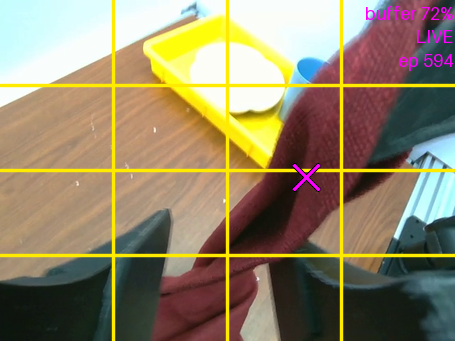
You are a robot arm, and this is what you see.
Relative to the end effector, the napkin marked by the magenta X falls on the right.
